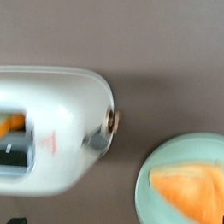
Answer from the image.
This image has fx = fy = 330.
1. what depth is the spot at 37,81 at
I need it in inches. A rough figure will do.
approximately 15 inches
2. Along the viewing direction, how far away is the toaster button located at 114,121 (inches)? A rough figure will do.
approximately 18 inches
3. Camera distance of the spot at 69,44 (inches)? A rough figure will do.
approximately 20 inches
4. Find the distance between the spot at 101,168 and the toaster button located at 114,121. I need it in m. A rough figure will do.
approximately 0.10 meters
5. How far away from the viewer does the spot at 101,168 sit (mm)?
approximately 536 millimeters
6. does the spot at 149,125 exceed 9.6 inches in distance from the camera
yes
